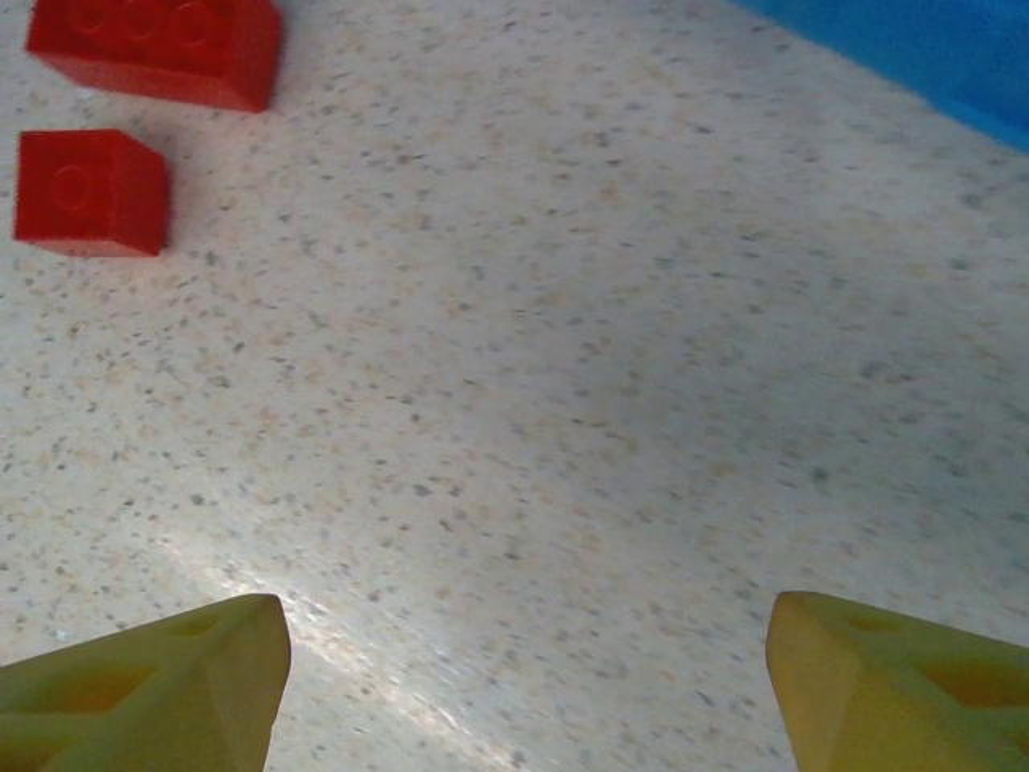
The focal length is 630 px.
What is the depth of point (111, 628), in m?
0.19
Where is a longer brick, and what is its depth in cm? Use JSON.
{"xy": [159, 45], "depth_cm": 17.4}
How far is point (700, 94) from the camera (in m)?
0.18
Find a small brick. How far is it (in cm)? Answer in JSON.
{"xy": [90, 192], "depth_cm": 17.5}
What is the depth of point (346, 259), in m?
0.19
